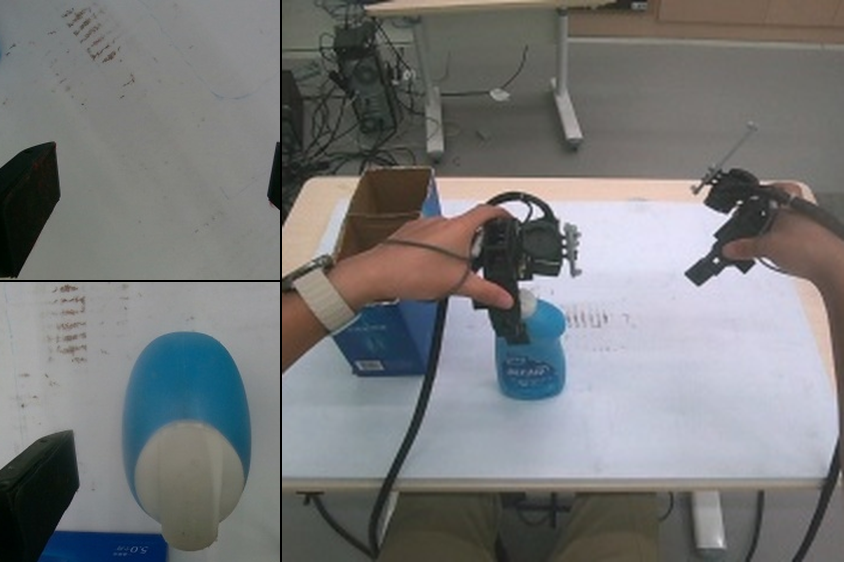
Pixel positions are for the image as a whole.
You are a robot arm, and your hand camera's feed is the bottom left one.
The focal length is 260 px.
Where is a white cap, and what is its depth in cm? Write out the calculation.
Pixel: (187, 482)
Edge pixels: (156, 432), (219, 522)
Span in the image = √((219 - 156)² + (522 - 432)²) = 110 px
True span ≈ 3.1 cm
Depth = focal length · true span / span in the image = 260 · 3.1 / 110 = 7.3 cm
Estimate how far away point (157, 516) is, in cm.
7.4
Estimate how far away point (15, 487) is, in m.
0.061
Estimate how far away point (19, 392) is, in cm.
26.8
